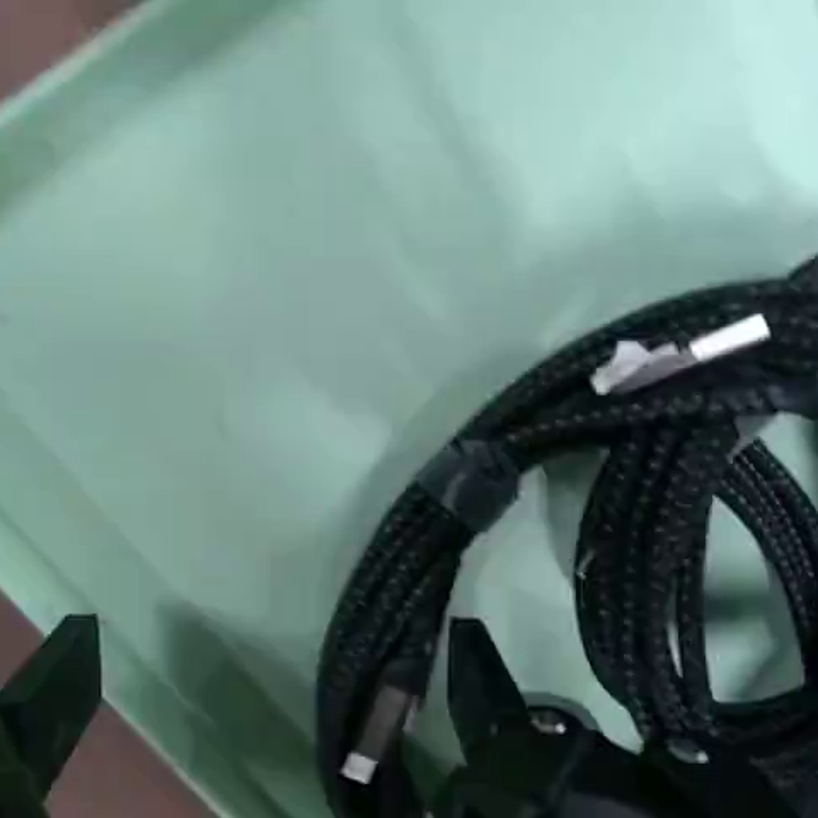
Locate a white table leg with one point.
I don't see any white table leg in this image.

